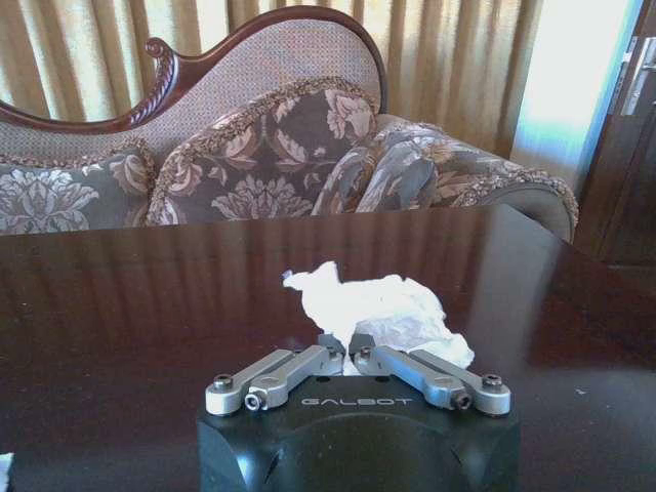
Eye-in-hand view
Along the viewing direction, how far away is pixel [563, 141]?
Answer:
Measured from the camera, pixel [563, 141] is 1.589 m away.
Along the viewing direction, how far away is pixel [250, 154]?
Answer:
Measured from the camera, pixel [250, 154] is 1.246 m away.
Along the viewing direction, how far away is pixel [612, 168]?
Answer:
Measured from the camera, pixel [612, 168] is 1.443 m away.
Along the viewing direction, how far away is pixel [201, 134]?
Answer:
Measured from the camera, pixel [201, 134] is 1.257 m away.
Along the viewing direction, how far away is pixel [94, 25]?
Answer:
Measured from the camera, pixel [94, 25] is 1.673 m away.
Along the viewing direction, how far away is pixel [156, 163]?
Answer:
Measured from the camera, pixel [156, 163] is 1.319 m away.
